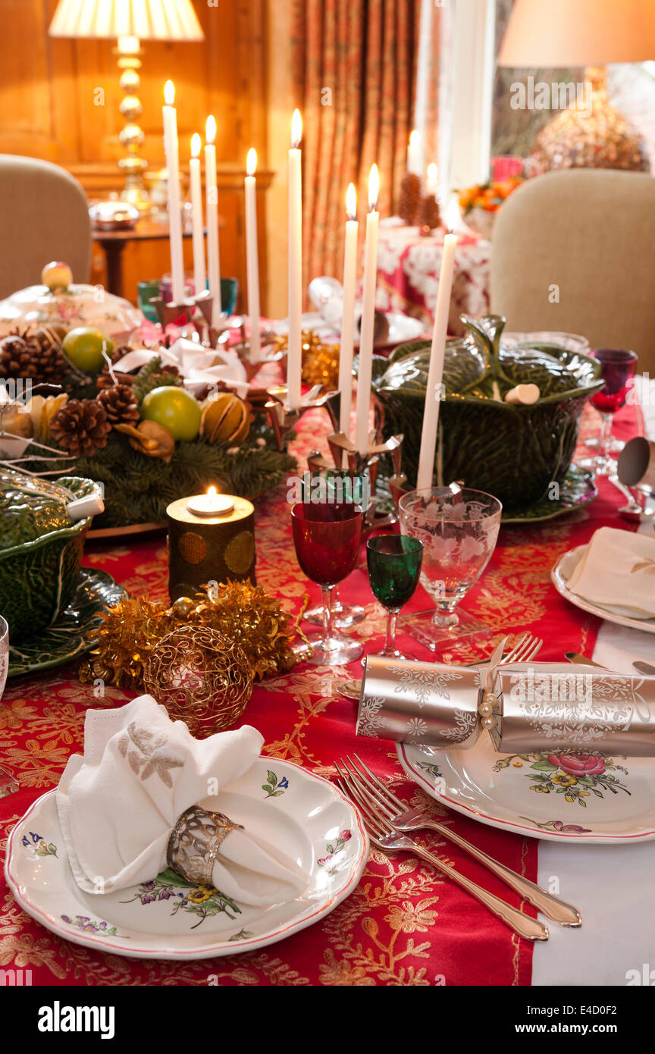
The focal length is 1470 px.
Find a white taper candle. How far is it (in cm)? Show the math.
Pixel: (295, 265)
Edge pixels: (293, 409), (295, 110)
Size in pixels = sqrt((295 - 293)^2 + (409 - 110)^2) = 299 px
True size: about 26.4 cm
Depth = focal length * true size / size in pixels = 1470 * 26.4 / 299 = 129.8 cm
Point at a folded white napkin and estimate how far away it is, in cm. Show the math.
Pixel: (154, 799)
Edge pixels: (72, 757), (308, 881)
Size in pixels = sqrt((308 - 72)^2 + (881 - 757)^2) = 267 px
True size: about 17.2 cm
Depth = focal length * true size / size in pixels = 1470 * 17.2 / 267 = 94.7 cm
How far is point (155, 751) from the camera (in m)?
0.95
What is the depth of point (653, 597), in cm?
124.5
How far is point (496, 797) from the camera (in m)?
1.01
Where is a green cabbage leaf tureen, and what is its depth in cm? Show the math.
Pixel: (484, 410)
Edge pixels: (376, 387), (578, 427)
Size in pixels = sqrt((578 - 376)^2 + (427 - 387)^2) = 206 px
True size: about 19.4 cm
Depth = focal length * true size / size in pixels = 1470 * 19.4 / 206 = 138.4 cm
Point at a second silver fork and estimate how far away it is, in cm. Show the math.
Pixel: (425, 822)
Edge pixels: (337, 770), (579, 923)
Size in pixels = sqrt((579 - 337)^2 + (923 - 770)^2) = 286 px
True size: about 19.4 cm
Depth = focal length * true size / size in pixels = 1470 * 19.4 / 286 = 99.7 cm
